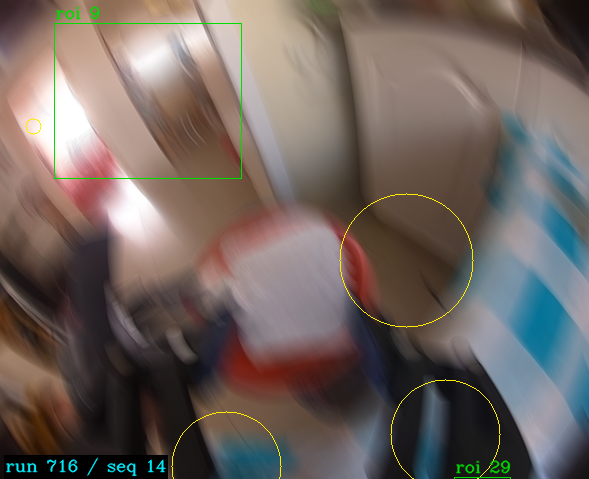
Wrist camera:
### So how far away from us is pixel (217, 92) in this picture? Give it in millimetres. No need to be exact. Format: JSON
{"estimate_mm": 467}

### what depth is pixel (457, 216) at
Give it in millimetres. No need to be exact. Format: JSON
{"estimate_mm": 477}

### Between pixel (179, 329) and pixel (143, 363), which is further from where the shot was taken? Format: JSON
{"estimate": "pixel (179, 329)"}

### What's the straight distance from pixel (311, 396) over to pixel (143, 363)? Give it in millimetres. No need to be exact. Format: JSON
{"estimate_mm": 387}

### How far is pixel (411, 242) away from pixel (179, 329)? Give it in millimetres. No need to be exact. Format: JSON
{"estimate_mm": 814}

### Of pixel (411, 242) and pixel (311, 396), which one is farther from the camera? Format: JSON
{"estimate": "pixel (411, 242)"}

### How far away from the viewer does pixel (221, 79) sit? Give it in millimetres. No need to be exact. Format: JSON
{"estimate_mm": 375}

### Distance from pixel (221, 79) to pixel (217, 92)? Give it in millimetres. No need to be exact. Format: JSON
{"estimate_mm": 110}

